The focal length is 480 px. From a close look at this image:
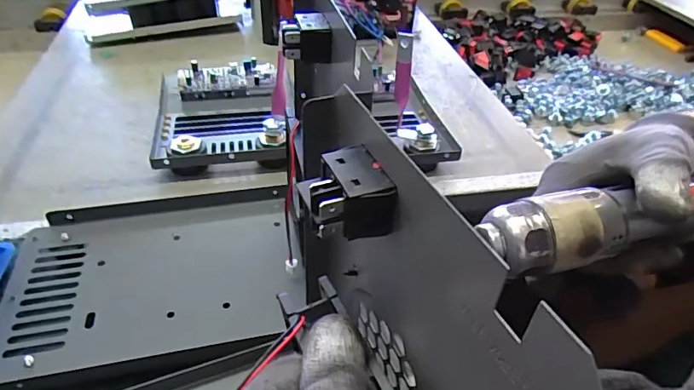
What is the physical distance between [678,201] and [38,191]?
49.7 centimetres

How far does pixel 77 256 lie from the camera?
1.184ft

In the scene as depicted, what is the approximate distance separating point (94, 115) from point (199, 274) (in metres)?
0.316

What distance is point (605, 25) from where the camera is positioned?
100.7cm

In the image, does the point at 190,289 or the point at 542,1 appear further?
the point at 542,1

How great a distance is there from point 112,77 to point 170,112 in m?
0.157

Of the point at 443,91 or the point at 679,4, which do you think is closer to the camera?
the point at 443,91

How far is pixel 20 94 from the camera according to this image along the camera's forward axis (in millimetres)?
584

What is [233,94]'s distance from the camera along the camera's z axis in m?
0.567

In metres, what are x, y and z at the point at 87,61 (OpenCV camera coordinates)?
(-0.357, -0.184, 0.655)

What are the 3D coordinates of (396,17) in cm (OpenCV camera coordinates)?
(7.6, -27.2, 72.7)

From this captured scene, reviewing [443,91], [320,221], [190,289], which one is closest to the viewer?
[320,221]

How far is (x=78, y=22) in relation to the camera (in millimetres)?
755

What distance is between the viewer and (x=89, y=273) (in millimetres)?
350

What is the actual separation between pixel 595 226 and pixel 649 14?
1.030 meters

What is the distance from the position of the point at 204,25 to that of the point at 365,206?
665 millimetres

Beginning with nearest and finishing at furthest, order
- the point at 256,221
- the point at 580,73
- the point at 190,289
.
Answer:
the point at 190,289, the point at 256,221, the point at 580,73

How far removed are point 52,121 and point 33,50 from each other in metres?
0.382

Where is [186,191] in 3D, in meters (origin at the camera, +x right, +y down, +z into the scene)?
(-0.154, -0.004, 0.457)

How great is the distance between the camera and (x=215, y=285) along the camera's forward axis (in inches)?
13.51

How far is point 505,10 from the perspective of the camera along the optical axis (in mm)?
1003

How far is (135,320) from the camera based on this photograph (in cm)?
31.8

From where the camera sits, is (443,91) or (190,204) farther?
(443,91)
